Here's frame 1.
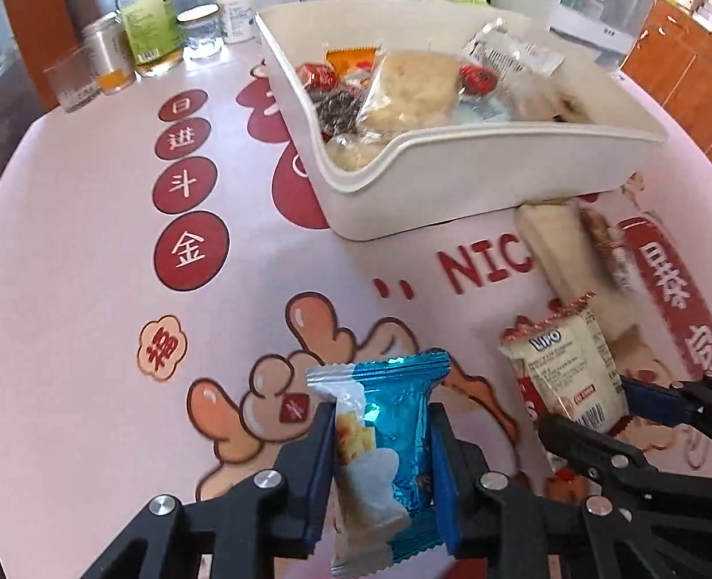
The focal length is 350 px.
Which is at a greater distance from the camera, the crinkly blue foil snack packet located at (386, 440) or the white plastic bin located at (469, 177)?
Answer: white plastic bin
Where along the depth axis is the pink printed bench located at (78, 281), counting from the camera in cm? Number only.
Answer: 20.0
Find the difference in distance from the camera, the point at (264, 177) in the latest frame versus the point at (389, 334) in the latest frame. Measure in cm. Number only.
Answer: 5.4
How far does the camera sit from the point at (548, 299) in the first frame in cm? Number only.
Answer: 20.7
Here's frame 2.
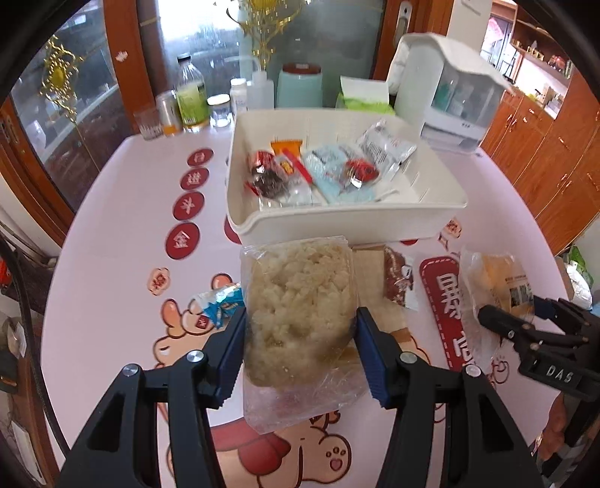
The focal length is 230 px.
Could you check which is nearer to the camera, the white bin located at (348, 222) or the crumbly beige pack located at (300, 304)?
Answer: crumbly beige pack
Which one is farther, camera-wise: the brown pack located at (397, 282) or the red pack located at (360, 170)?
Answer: red pack
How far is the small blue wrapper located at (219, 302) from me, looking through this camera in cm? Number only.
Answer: 22.4
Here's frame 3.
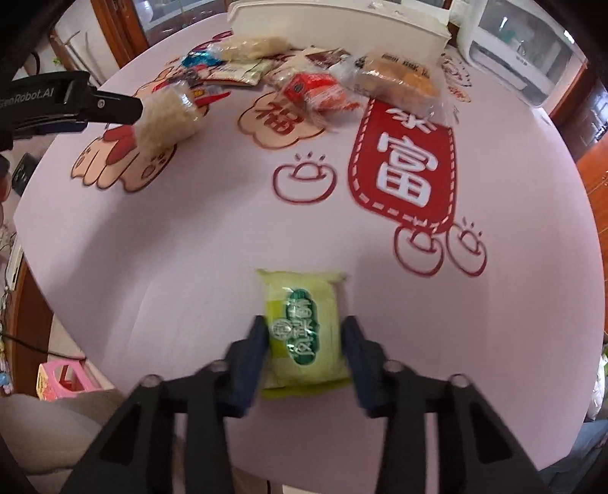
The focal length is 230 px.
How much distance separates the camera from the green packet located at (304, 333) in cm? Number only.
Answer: 11.0
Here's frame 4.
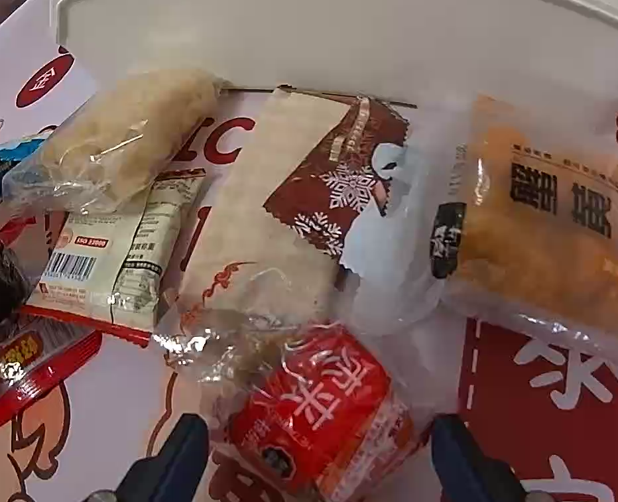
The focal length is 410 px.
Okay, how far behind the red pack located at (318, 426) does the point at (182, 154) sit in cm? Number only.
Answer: 9.8
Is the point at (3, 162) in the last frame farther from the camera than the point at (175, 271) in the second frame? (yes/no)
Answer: no
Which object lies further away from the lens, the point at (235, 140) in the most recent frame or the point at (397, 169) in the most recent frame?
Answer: point at (235, 140) in the most recent frame
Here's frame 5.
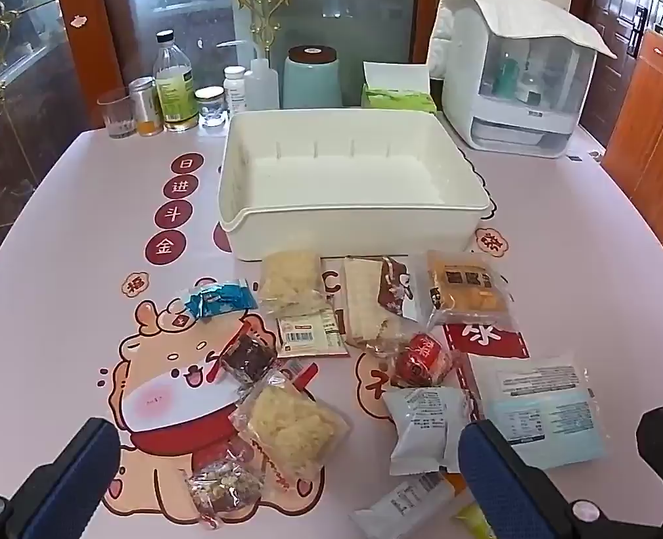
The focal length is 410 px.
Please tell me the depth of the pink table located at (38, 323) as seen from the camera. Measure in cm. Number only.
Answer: 39.5
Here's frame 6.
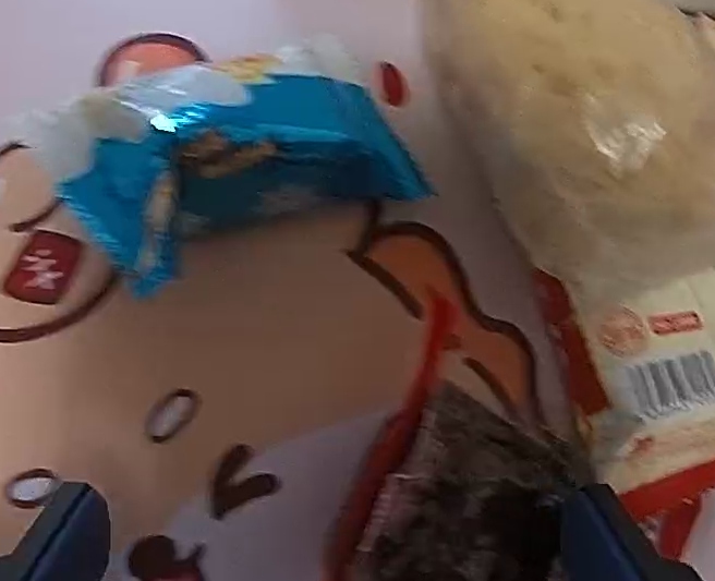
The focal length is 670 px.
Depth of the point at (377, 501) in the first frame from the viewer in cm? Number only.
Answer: 9.0
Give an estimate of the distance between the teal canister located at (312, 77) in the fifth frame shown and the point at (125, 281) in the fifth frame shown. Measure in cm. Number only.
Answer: 46.1
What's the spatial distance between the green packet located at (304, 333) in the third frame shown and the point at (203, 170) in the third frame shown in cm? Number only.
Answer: 14.1
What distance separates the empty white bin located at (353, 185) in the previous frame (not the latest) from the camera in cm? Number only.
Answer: 59.0
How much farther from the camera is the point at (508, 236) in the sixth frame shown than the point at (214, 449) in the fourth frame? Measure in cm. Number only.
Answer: 2.6
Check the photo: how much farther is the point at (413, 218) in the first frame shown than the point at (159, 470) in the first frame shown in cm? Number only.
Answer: 5.9
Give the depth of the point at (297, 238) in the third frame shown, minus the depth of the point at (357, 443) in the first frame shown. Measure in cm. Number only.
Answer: 4.2
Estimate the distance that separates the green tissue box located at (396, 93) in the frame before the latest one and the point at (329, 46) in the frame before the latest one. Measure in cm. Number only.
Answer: 17.5
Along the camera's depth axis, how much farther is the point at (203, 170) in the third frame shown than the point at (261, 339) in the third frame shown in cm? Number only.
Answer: 6.0
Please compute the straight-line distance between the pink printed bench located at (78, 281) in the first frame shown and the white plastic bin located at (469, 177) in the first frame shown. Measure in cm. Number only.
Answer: 27.1
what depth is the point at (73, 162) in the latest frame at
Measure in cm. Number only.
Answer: 11.6
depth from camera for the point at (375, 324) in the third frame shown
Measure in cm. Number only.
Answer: 12.6
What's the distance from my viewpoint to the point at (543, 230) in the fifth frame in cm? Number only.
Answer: 55.7
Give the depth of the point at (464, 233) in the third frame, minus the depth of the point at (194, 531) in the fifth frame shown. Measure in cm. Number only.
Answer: -12.3
